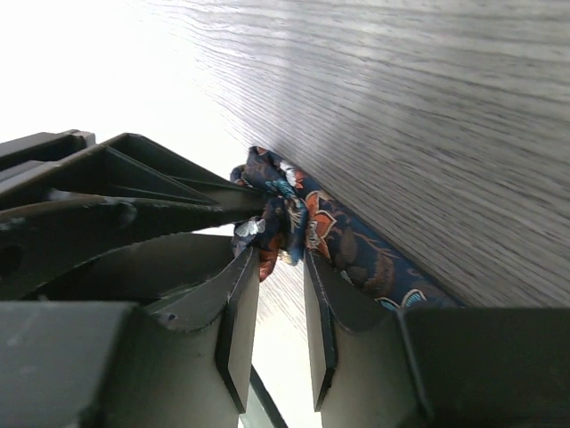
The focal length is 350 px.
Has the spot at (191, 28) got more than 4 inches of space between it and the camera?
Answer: Yep.
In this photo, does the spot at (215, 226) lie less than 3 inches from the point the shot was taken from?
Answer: Nope.
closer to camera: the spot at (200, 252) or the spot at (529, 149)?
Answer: The spot at (529, 149).
